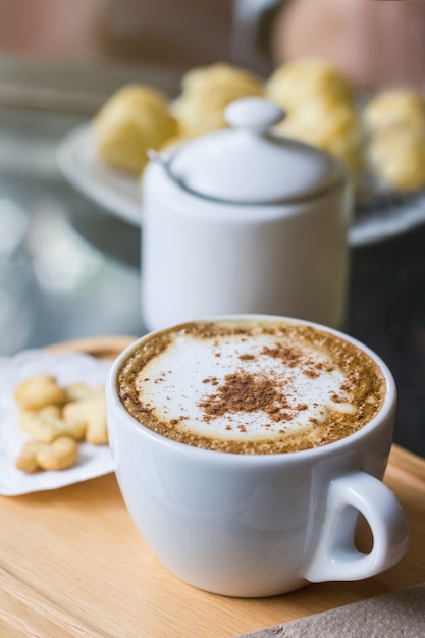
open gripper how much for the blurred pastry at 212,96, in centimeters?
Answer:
4.9 centimeters
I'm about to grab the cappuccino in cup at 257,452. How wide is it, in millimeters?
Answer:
99 millimeters
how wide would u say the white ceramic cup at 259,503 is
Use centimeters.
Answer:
9.4 centimeters
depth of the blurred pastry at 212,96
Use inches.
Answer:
29.3 inches
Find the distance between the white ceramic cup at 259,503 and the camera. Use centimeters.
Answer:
44.4 centimeters
